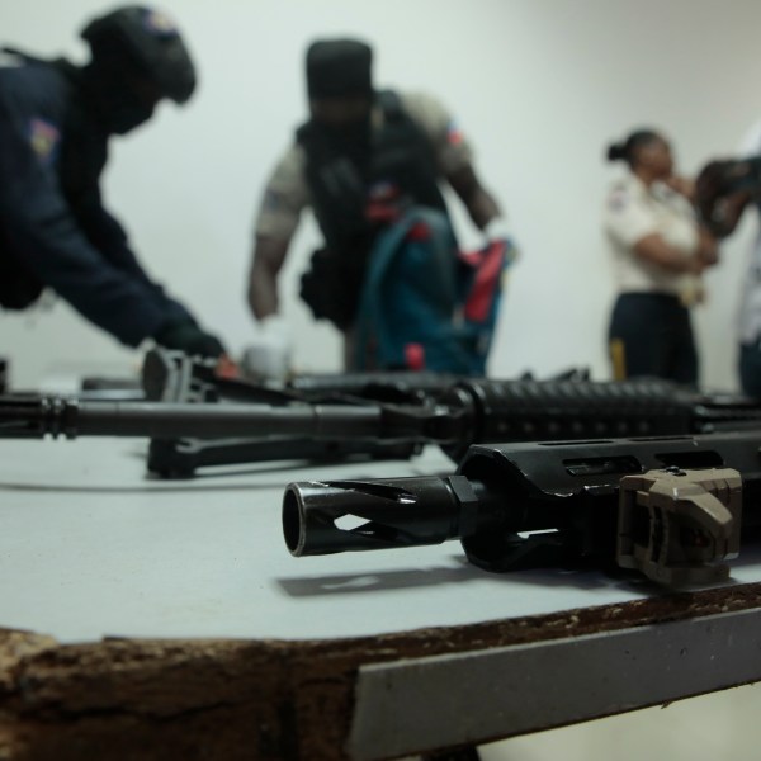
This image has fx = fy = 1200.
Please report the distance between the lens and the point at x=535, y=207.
Around 4.12 m.
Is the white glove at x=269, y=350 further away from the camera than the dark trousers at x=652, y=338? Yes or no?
No.
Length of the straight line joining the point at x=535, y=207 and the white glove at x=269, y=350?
Around 1.16 m.
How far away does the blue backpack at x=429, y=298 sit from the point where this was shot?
Around 3.69 m.
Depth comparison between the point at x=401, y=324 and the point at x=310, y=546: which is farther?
The point at x=401, y=324.
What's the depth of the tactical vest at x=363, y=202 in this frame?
Around 3.71 m.
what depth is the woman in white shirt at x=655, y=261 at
Around 4.14 m.
